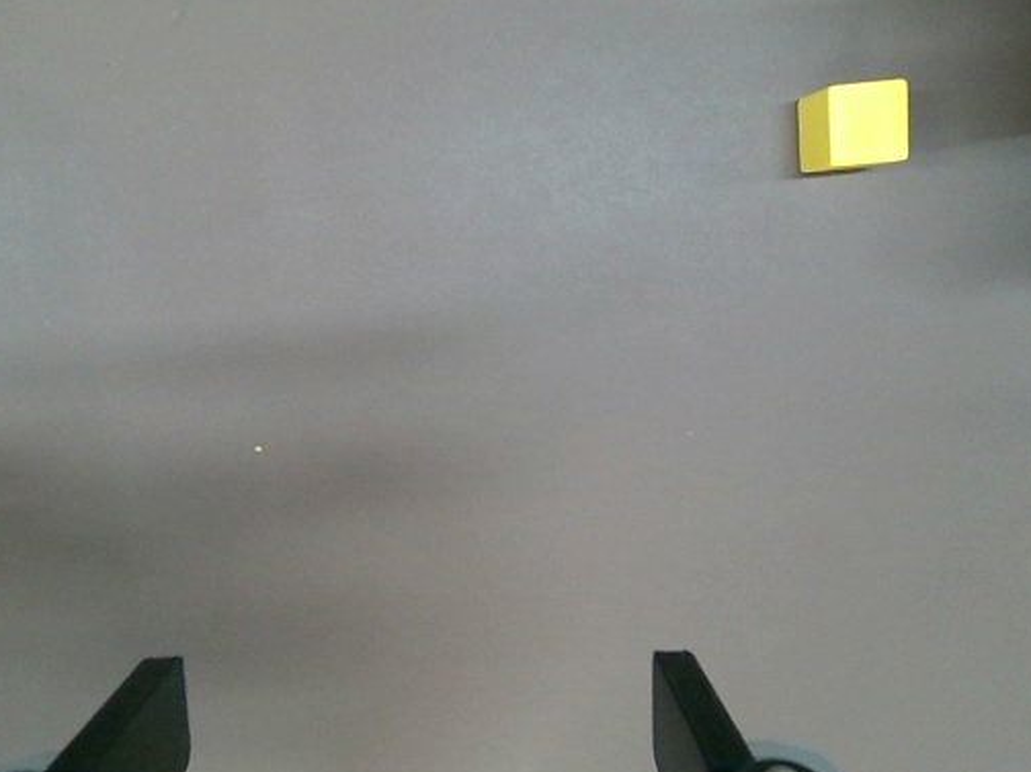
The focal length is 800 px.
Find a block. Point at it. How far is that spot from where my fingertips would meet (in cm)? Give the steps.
Where the fingertips would meet: at (420, 668), depth ≈ 16.4 cm
Block: at (853, 123), depth ≈ 49.0 cm
Forward = object depth - fingertip depth = 49.0 - 16.4 = 32.6 cm
Right of the fingertips ≈ 24.8 cm
Down from the fingertips ≈ -21.9 cm
Distance = √(forward² + right² + down²) = √(32.6² + 24.8² + (-21.9)²) = 46.4 cm
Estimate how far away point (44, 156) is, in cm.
54.3
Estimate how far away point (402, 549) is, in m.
0.59
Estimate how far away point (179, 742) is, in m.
0.15
